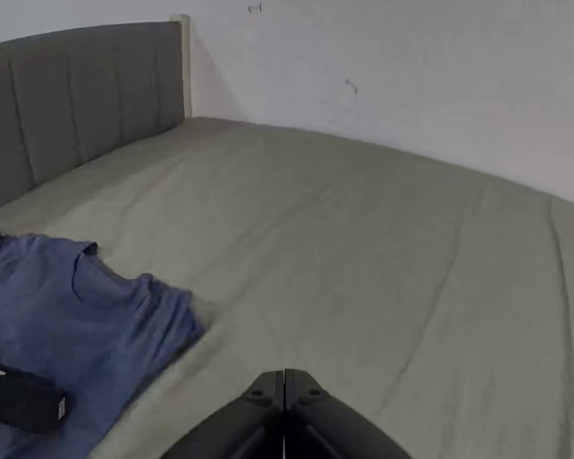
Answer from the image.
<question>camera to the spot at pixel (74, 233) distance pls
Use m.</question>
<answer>~0.485 m.</answer>
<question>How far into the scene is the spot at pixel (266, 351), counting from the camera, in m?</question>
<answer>~0.330 m.</answer>
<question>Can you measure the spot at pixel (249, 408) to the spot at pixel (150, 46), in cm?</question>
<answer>~106.9 cm.</answer>
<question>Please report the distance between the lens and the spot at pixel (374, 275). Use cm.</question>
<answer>~44.5 cm.</answer>
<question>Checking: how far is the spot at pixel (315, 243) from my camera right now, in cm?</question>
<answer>~50.3 cm.</answer>
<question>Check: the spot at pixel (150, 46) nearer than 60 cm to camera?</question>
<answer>No.</answer>
